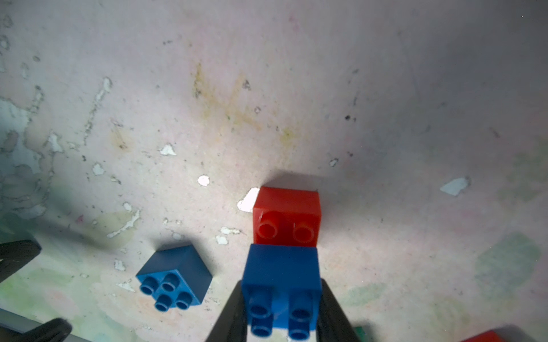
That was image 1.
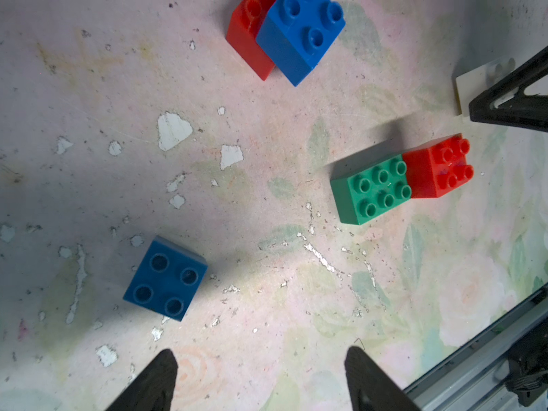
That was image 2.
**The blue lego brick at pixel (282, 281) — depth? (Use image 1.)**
approx. 3.0 inches

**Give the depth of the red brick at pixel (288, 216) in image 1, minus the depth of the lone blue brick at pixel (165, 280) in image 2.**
-1.3 inches

